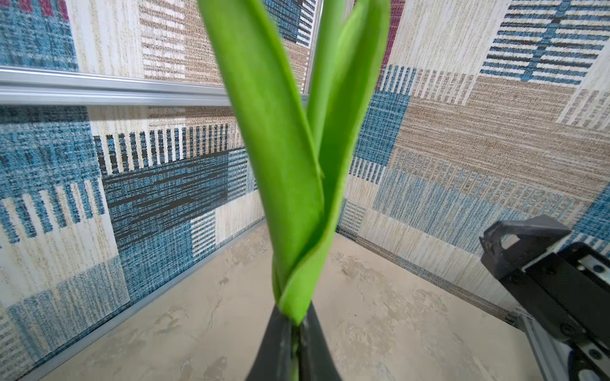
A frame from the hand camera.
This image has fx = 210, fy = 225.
shallower of the surface at x=399, y=192 and the surface at x=442, y=48	surface at x=442, y=48
the surface at x=227, y=367 depth (from camera) (m)	0.358
sensor-to-surface at x=172, y=332 distance (m)	0.389
distance from the surface at x=189, y=365 to the surface at x=172, y=332 (m)	0.069
estimated depth of the surface at x=189, y=365 (m)	0.351
viewer distance to the surface at x=132, y=153 (m)	0.355
the surface at x=111, y=354 distance from viewpoint (m)	0.346
